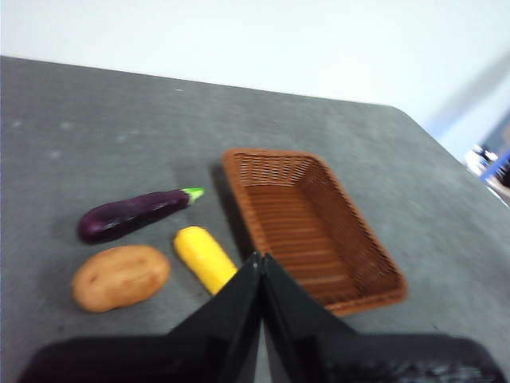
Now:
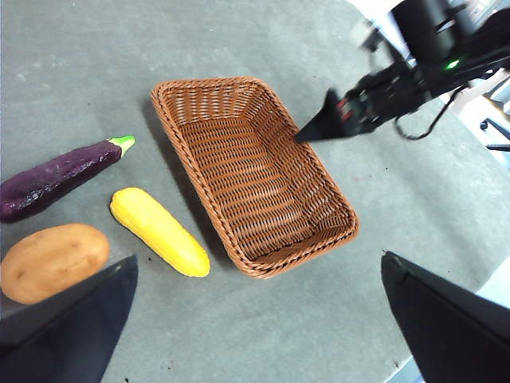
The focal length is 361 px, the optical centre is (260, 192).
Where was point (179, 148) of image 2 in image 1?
[242, 197]
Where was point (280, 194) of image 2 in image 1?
[328, 255]
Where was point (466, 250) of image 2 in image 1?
out of view
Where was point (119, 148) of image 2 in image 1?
[190, 195]
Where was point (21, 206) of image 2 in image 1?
[103, 228]
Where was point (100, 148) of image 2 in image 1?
[175, 194]
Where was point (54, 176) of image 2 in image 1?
[135, 209]
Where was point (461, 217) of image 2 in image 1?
out of view
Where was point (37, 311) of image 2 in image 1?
on the gripper
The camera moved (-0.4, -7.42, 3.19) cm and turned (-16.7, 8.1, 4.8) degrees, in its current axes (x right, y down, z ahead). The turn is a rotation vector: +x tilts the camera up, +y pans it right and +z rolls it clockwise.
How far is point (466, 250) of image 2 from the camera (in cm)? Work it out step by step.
In image 1: out of view, so can't triangulate
Estimated depth ≈ 63.8 cm
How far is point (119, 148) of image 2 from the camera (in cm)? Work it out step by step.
In image 1: (190, 195)
Lens distortion: small
Without the rotation = (190, 195) rotated by (16.7, -8.1, -4.8) degrees = (127, 94)
Shift in y = 94 − 148 = -54 px
Pixels from centre = 94 − 192 = -98 px
Depth = (focal length × move down − pixels from centre × move ahead) / shift = (361 × (-7.42) − (-98) × 3.19) / (-54) = (-2678.62 − (-312.62)) / (-54) = -2366 / (-54) = 43.8 cm
